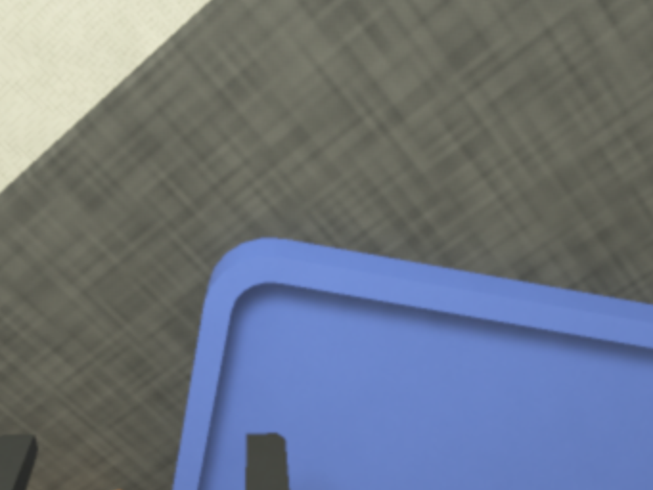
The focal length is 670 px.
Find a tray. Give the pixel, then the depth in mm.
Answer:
[506,439], 195 mm

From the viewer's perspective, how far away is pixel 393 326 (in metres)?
0.18

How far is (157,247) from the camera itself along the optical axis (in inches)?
6.57

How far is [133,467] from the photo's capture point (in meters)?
0.20

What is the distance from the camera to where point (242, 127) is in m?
0.15

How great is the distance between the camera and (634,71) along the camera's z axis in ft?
0.51

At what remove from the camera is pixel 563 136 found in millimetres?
161

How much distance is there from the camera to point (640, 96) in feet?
0.52
